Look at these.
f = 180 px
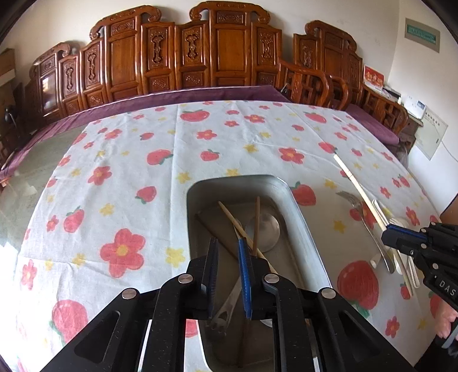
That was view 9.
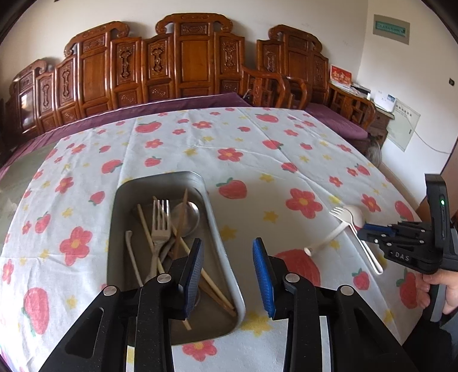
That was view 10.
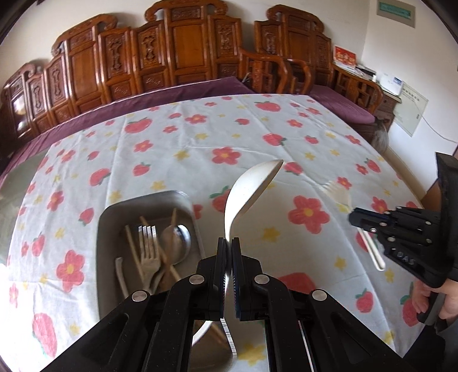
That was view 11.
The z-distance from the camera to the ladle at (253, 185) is one hundred seventeen millimetres.
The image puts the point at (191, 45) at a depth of eight hundred eighty-seven millimetres.
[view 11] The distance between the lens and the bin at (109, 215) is one hundred ninety-eight millimetres.
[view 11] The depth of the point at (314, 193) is two hundred ninety-two millimetres.
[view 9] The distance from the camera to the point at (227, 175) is three hundred five millimetres.
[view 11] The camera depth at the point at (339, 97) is nine hundred eighty-eight millimetres.
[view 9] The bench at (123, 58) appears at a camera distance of eight hundred thirty-six millimetres.
